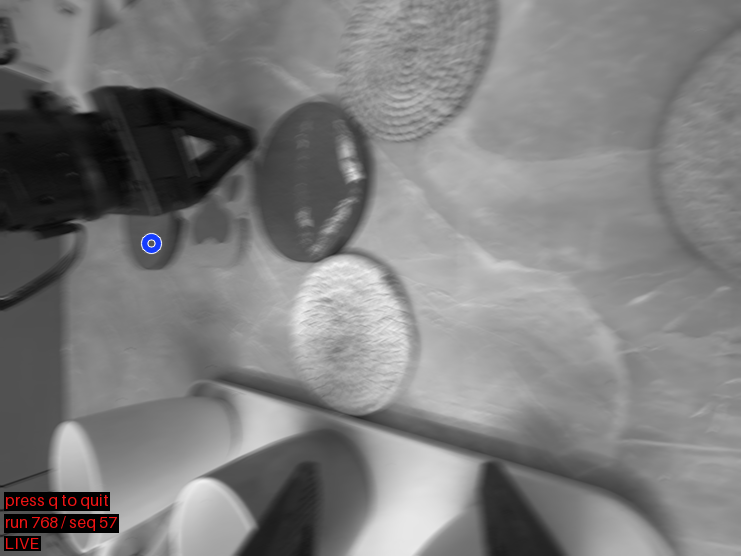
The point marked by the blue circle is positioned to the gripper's left.
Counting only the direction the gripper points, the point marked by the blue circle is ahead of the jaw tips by 29 cm.
